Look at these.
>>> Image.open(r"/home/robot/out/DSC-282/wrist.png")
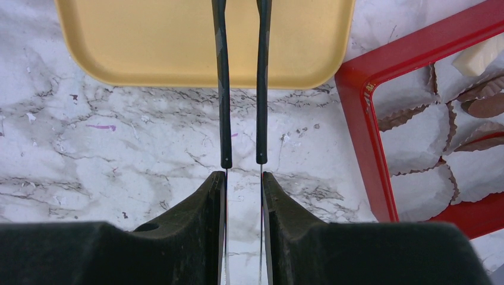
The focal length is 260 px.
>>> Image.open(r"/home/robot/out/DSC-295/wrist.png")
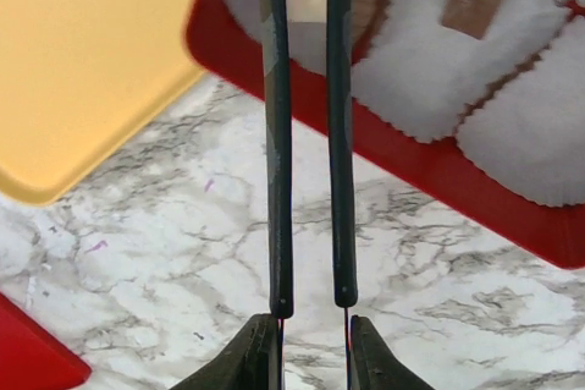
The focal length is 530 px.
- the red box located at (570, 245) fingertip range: 15 cm
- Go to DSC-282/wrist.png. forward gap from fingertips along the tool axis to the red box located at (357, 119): 7 cm
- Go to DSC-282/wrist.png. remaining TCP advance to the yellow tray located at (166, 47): 12 cm
